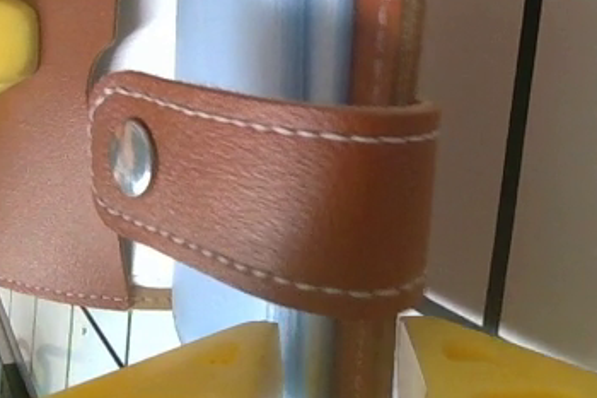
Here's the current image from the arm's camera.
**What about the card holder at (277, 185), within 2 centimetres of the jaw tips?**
no

